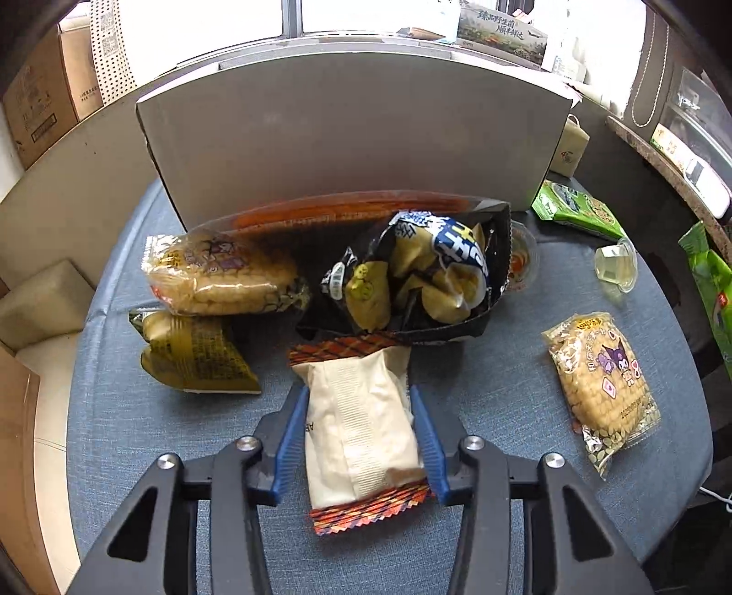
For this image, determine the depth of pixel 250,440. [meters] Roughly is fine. 0.08 m
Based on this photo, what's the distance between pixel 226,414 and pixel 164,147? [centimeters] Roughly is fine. 15 cm
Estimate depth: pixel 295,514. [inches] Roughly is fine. 4 in
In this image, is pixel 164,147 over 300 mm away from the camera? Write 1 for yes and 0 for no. 0
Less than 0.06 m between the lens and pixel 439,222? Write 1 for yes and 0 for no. 0
